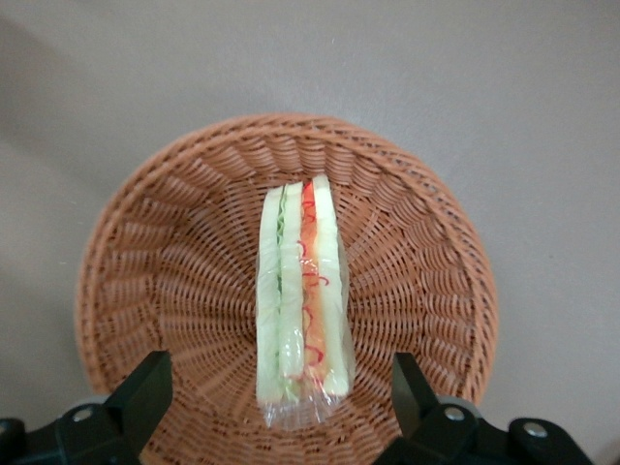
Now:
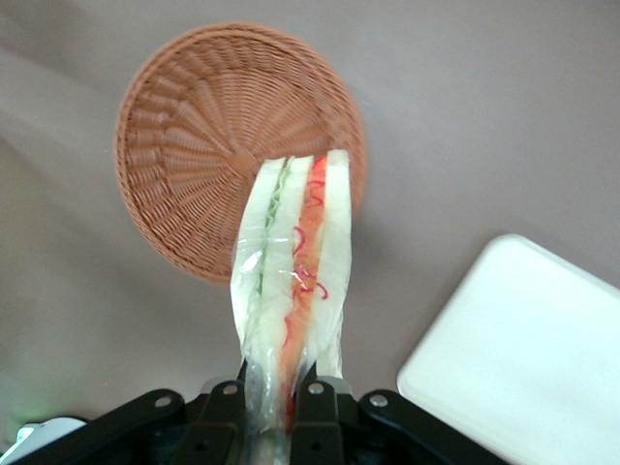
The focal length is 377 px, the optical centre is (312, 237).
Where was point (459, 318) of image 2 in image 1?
out of view
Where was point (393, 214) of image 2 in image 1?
[495, 402]
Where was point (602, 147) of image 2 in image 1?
out of view
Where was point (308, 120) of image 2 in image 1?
[393, 263]
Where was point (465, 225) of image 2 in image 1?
[597, 428]
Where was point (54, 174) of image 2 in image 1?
out of view
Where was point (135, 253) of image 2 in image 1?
hidden
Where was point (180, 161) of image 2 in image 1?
[183, 297]
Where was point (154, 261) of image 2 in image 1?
hidden
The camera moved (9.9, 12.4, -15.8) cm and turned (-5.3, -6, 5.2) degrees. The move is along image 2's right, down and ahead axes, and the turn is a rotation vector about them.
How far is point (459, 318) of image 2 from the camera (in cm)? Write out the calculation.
Same point in image 1: out of view, so can't triangulate
Depth by eye ~ 48.4 cm
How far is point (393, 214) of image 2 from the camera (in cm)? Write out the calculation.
Same point in image 1: (495, 402)
Lens distortion: small
Without the rotation = (495, 402) rotated by (5.3, 6, -5.2) degrees = (552, 351)
Parallax in x = 552 - 393 = 159 px
Pixels from centre = 552 - 312 = 240 px
Depth = (focal length * move right - pixels from centre * move ahead) / parallax = (377 * 9.9 - 240 * (-15.8)) / 159 = (3732.3 - (-3792)) / 159 = 7524.3 / 159 = 47.3 cm
